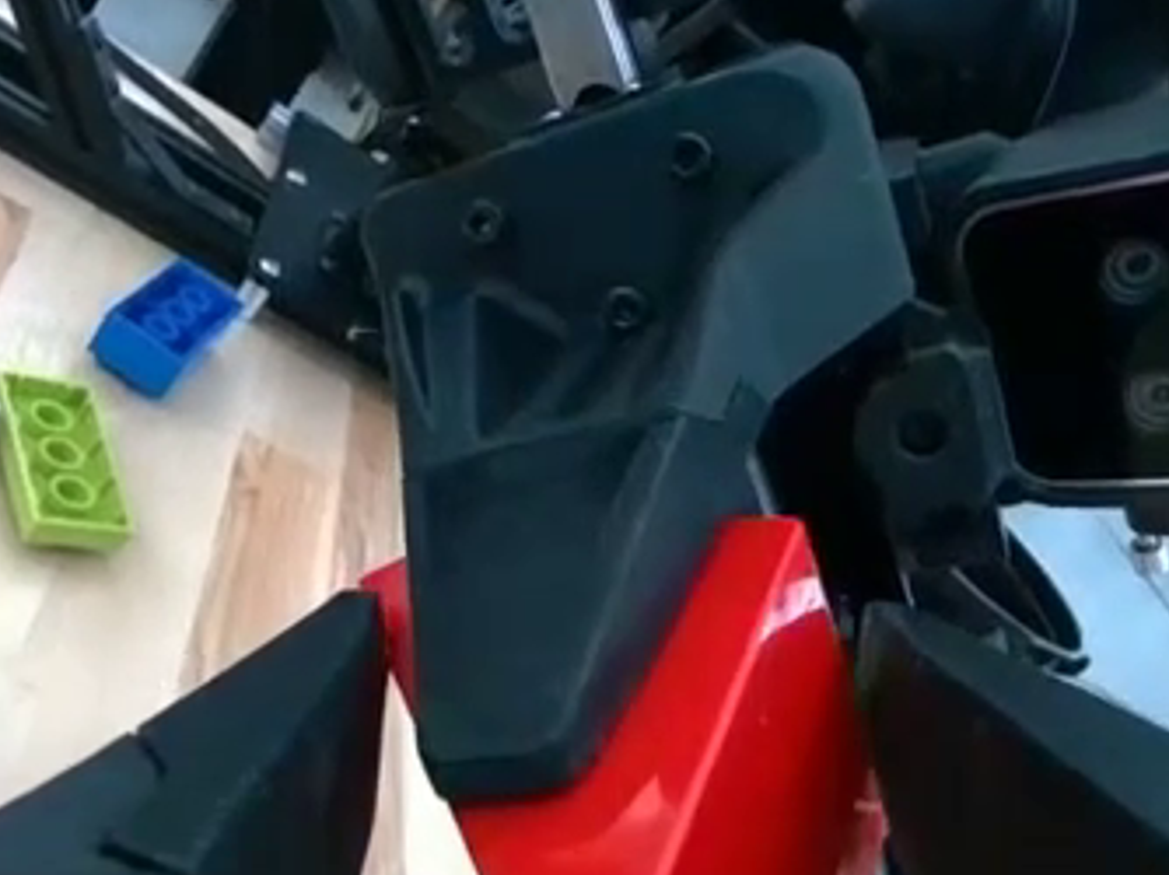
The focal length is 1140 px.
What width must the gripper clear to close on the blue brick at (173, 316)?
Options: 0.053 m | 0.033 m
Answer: 0.033 m
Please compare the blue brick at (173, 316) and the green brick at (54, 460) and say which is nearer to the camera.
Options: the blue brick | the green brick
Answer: the green brick
